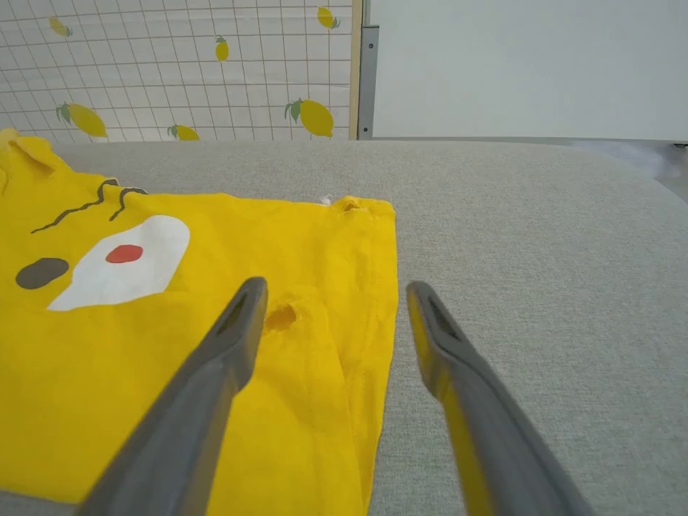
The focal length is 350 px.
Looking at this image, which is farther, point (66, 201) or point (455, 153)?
point (455, 153)

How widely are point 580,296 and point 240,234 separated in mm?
226

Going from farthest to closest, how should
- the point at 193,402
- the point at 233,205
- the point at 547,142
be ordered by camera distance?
1. the point at 547,142
2. the point at 233,205
3. the point at 193,402

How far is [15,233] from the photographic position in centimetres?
24.3

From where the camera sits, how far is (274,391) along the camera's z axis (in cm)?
16.0

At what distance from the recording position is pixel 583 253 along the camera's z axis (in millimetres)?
259

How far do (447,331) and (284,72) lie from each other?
2.795 feet

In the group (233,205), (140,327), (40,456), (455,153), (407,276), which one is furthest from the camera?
(455,153)

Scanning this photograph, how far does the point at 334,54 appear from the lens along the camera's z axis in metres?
0.78

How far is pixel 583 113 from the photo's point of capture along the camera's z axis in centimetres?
105.0

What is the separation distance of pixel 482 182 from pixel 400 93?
78.1cm

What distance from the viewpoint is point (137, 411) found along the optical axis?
15.5 centimetres

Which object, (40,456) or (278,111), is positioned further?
(278,111)

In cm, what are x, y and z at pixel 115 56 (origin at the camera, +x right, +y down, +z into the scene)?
(-52.1, -46.1, 76.3)

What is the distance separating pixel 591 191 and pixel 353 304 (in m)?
0.27

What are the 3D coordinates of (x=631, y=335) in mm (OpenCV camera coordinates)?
(165, 45, 208)

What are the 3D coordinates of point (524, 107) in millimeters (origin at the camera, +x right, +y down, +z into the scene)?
(518, -431, 1036)

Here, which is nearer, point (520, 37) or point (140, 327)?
point (140, 327)

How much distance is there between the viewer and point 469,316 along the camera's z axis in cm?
20.9

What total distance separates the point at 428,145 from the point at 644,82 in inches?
39.72

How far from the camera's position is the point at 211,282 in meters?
0.21

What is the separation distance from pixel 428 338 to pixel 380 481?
3.76 inches

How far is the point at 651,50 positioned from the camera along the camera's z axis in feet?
3.07
